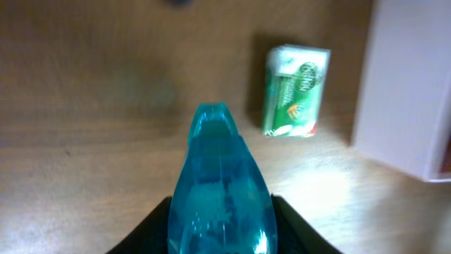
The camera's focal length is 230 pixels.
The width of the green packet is 0.056 m.
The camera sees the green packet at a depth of 0.220 m.
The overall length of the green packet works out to 0.089 m.
